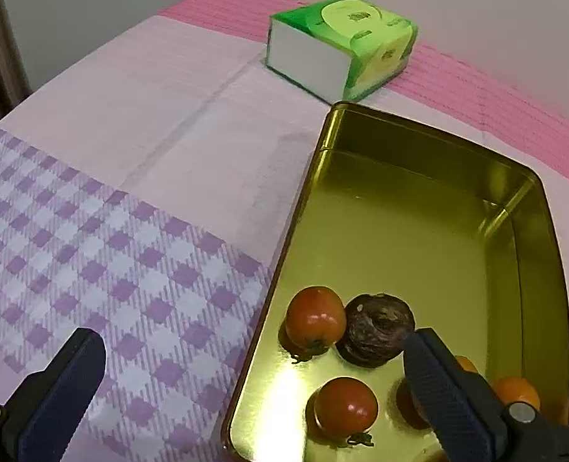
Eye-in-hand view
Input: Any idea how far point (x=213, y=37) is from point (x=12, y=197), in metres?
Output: 0.276 metres or so.
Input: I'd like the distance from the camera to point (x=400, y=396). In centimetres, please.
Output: Around 19.2 centimetres.
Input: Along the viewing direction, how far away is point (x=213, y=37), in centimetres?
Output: The depth is 38.6 centimetres.
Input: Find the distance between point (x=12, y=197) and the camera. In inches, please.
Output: It's roughly 9.1 inches from the lens.
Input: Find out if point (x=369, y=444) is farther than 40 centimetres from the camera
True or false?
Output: false
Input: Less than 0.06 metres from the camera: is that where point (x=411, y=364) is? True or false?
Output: false
